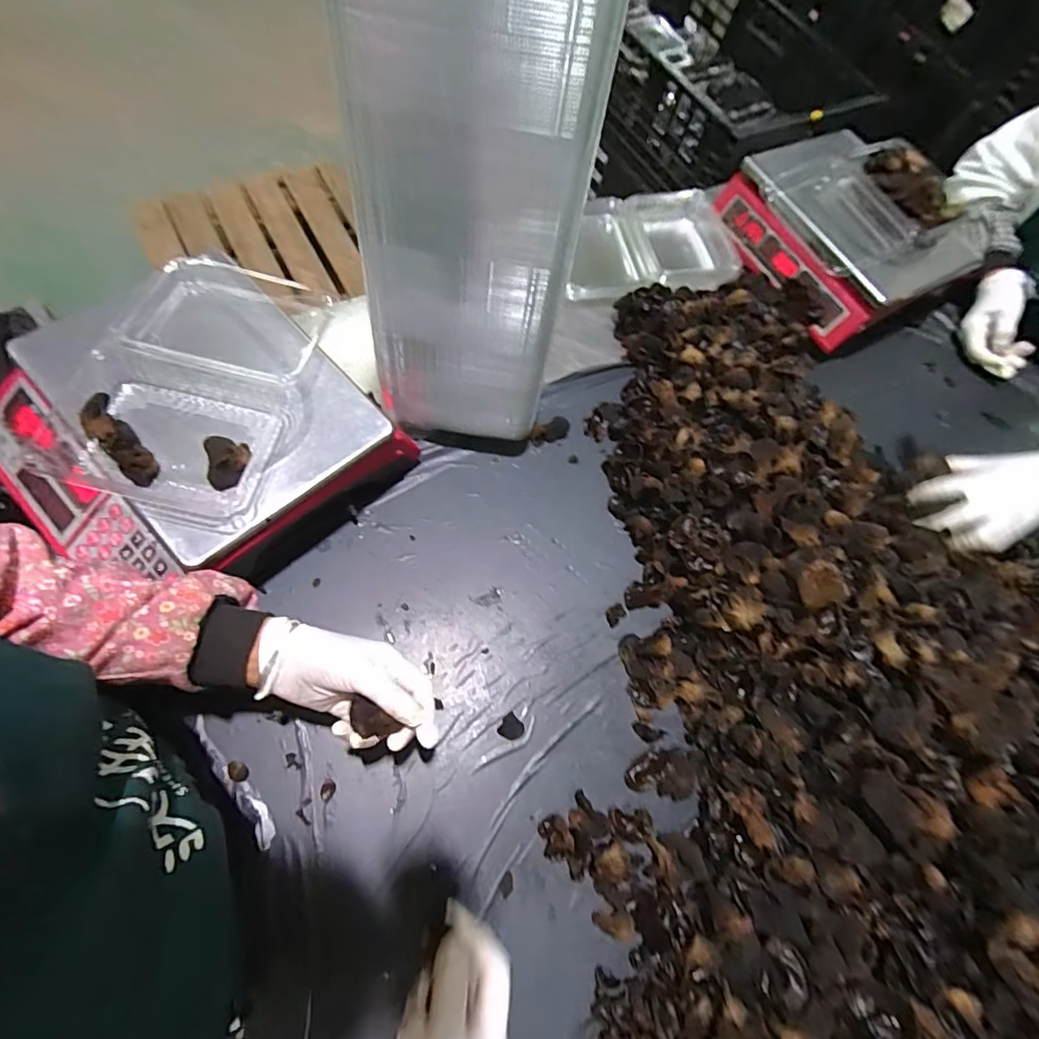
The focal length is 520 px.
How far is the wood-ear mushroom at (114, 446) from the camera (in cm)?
44.9
